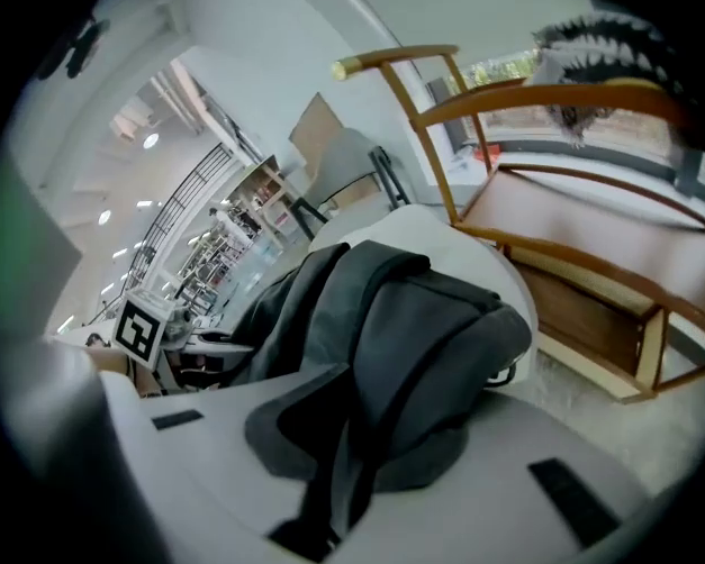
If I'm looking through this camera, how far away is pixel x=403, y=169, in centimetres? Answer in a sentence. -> Along the camera's viewing axis, pixel x=403, y=169 is 65.7 centimetres out.
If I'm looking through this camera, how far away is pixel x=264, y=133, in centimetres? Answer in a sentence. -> Along the camera's viewing axis, pixel x=264, y=133 is 139.1 centimetres out.
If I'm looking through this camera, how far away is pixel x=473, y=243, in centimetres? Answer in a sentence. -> Along the camera's viewing axis, pixel x=473, y=243 is 27.3 centimetres out.
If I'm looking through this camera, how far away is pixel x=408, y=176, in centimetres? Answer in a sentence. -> Along the camera's viewing axis, pixel x=408, y=176 is 66.9 centimetres out.
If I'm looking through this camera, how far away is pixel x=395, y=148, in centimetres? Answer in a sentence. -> Along the camera's viewing axis, pixel x=395, y=148 is 59.3 centimetres out.
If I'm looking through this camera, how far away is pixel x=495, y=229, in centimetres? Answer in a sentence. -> Along the camera's viewing axis, pixel x=495, y=229 is 24.8 centimetres out.
